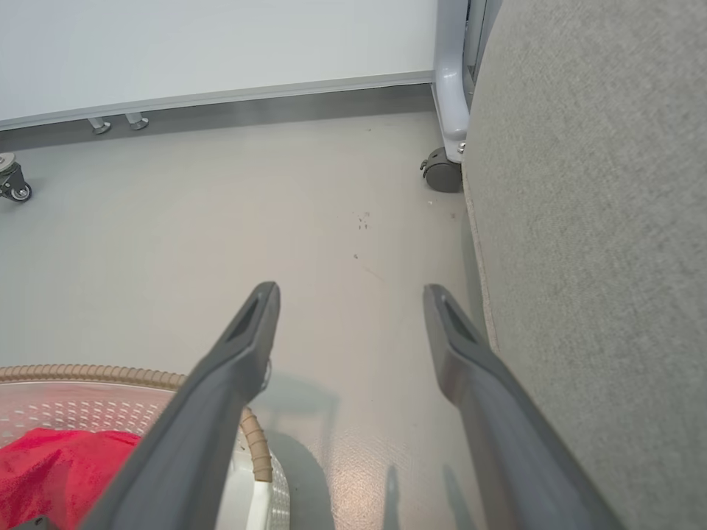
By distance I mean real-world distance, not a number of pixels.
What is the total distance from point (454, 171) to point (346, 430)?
35.3 centimetres

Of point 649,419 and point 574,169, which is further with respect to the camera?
point 574,169

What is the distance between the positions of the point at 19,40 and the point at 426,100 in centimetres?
68.1

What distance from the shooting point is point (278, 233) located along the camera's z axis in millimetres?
510

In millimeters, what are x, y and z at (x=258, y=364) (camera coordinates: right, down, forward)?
(-23, 24, 86)

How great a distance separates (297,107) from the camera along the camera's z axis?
690 millimetres

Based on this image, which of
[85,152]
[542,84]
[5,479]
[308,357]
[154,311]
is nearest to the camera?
[542,84]

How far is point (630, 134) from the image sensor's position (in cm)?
13.3

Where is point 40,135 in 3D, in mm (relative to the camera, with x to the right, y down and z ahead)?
(-697, -290, 750)

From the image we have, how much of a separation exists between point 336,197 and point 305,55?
23.2 centimetres

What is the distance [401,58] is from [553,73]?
436 mm

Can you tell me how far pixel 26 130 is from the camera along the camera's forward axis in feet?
2.52

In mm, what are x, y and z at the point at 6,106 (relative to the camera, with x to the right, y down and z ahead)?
(-647, -297, 619)

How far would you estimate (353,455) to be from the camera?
1.124ft

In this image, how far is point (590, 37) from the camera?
0.16m

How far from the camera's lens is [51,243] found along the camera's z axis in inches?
21.69

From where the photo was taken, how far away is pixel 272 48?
548mm

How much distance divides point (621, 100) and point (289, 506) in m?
0.36

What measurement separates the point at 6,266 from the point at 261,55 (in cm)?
52.7

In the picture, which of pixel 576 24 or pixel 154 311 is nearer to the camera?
pixel 576 24

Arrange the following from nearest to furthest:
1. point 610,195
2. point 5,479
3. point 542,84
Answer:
point 610,195 → point 542,84 → point 5,479

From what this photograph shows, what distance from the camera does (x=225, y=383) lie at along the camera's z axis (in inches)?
2.94

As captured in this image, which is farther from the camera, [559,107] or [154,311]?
[154,311]
